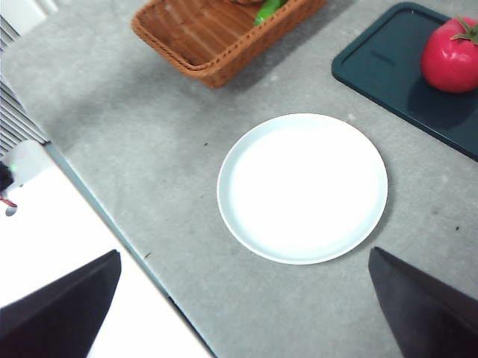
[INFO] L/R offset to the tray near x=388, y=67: 18.5 centimetres to the right.
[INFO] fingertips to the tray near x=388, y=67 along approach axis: 35.3 centimetres.
